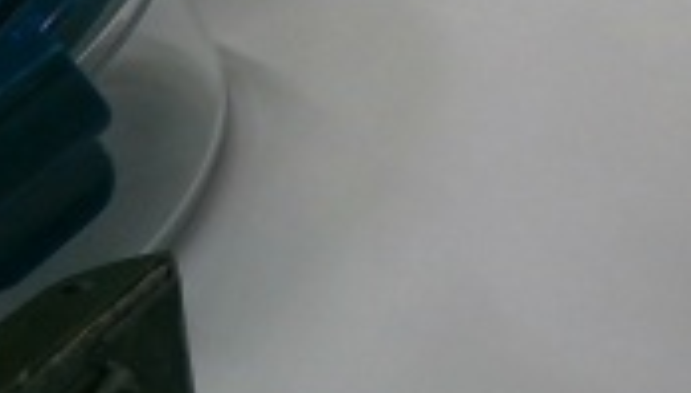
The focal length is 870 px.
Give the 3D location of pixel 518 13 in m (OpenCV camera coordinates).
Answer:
(0.047, -0.049, 0.231)

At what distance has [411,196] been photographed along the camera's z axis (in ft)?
0.669

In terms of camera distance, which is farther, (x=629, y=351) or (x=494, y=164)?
(x=494, y=164)

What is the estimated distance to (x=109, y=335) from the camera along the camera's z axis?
80 millimetres

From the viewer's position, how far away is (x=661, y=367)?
0.149 meters

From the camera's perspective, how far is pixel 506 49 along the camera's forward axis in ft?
0.734

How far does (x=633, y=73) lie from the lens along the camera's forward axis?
19.9 cm

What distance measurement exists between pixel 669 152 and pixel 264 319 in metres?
0.097

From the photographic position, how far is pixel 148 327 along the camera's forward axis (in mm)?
85

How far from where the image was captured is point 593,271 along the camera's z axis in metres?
0.169

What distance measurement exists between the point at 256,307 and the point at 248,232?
0.94 inches

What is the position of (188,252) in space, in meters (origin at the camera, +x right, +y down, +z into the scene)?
(-0.037, 0.014, 0.224)

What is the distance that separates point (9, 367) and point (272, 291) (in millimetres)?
131

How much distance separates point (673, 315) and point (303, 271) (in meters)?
0.085

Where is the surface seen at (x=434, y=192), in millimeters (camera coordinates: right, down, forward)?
(21, -1, 202)

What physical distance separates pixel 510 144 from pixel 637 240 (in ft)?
0.143

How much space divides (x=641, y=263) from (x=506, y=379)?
0.035 m

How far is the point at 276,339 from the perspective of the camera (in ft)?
0.637

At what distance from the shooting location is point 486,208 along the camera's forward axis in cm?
19.2
